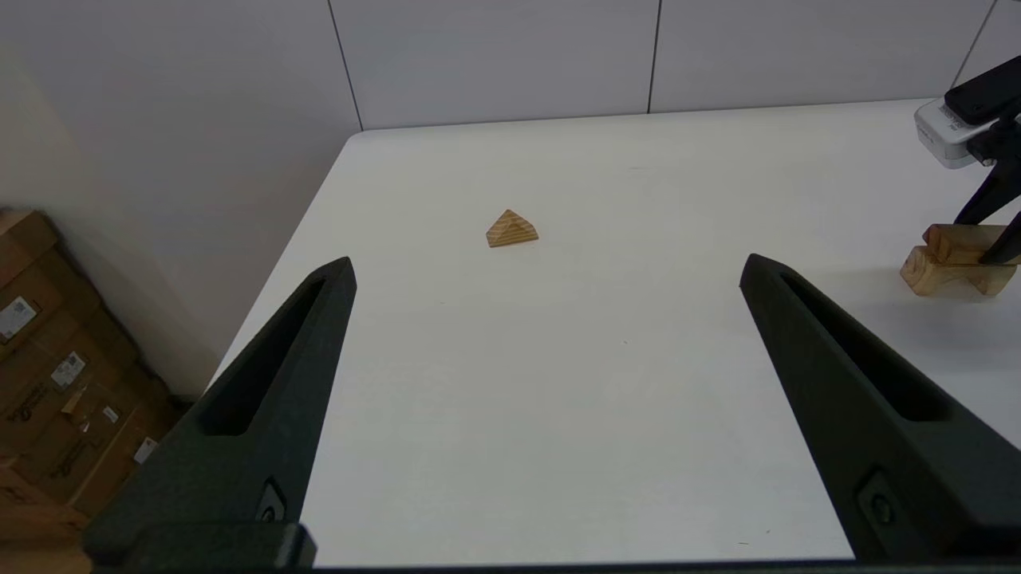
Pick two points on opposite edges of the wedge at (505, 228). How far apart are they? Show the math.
Actual size ≈ 4.3 cm
Edge pixels: (486, 232), (530, 223)
Size in the image = √((530 − 486)² + (232 − 223)²) = 45 px
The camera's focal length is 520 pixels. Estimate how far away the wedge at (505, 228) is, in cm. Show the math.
Depth = focal length × actual size ÷ size in the image = 520 × 4.3 ÷ 45 = 49.7 cm
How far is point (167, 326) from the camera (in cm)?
108.7
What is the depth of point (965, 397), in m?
0.342
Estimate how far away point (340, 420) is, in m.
0.352
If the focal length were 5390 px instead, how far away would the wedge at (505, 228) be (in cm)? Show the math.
Depth = focal length × actual size ÷ size in the image = 5390 × 4.3 ÷ 45 = 515.0 cm
